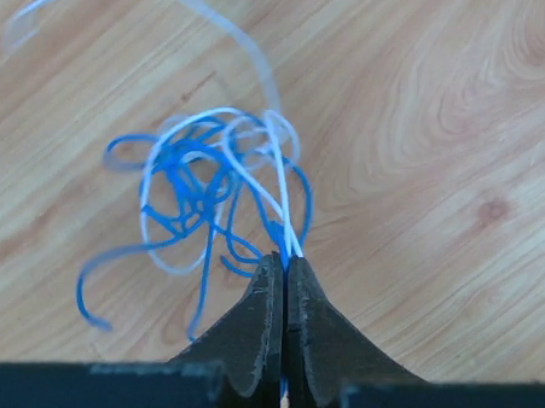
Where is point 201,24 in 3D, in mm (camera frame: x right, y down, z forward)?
(-34, -86, 251)

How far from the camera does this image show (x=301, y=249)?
0.842 feet

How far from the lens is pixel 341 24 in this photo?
24.8cm

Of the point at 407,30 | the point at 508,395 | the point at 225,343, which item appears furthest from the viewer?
the point at 407,30

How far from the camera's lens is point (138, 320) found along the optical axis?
263 millimetres

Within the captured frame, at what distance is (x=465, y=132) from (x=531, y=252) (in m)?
0.068

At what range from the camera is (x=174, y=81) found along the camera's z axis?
0.254 metres

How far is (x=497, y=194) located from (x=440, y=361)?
0.087 m

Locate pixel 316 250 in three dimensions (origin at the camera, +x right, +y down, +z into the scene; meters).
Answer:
(0.022, 0.023, 0.257)

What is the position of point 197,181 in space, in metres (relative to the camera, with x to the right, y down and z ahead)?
(-0.036, -0.011, 0.257)

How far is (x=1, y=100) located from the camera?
25.8cm

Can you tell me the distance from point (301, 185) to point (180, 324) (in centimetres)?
9.2

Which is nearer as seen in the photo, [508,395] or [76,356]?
[508,395]

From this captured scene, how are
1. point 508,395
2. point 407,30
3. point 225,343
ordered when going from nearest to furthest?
1. point 508,395
2. point 225,343
3. point 407,30

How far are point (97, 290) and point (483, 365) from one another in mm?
197

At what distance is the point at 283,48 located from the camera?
9.85 inches

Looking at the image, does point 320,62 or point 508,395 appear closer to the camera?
point 508,395

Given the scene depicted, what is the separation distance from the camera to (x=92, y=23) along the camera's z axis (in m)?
0.254

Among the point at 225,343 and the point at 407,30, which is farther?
the point at 407,30

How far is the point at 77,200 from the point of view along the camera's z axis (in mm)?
260

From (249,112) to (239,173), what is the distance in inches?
1.16

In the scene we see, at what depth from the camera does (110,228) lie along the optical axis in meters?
0.260

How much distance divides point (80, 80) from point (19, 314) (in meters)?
0.121
